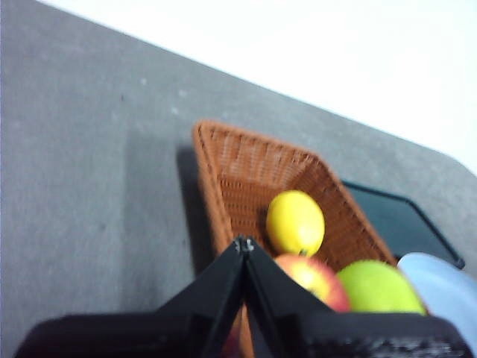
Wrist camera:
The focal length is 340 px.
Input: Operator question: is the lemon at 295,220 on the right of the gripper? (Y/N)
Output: Y.
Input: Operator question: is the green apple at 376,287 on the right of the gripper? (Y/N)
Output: Y.
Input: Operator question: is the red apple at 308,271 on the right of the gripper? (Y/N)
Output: Y.
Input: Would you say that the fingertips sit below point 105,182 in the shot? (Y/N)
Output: Y.
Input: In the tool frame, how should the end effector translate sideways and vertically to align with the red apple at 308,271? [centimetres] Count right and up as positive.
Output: 4.7, -7.8
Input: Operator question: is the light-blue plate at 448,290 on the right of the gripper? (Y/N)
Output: Y.
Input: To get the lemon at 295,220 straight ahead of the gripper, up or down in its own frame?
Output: down
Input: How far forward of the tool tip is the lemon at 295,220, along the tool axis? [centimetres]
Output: 17.5
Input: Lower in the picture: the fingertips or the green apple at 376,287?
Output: The green apple at 376,287.
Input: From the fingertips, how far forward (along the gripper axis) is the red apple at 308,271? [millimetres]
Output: 93
